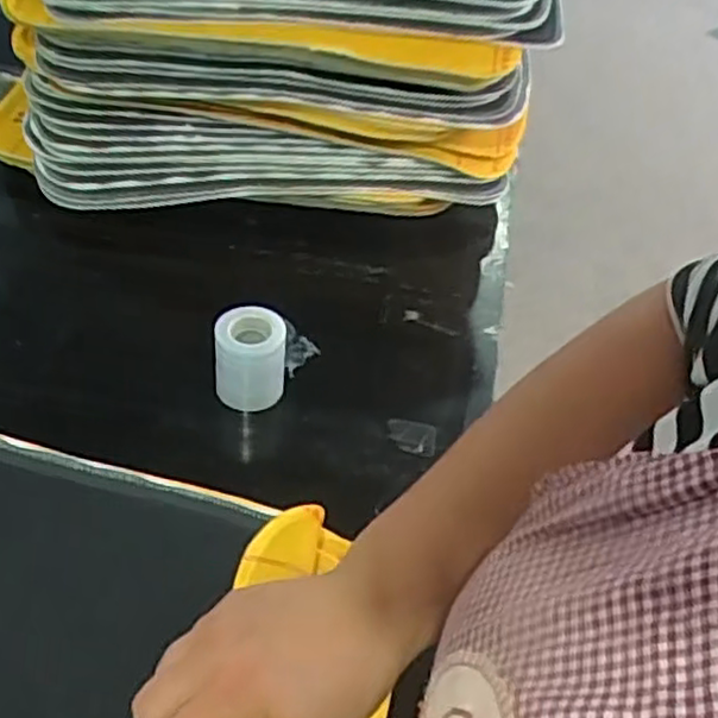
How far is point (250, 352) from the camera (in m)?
0.614
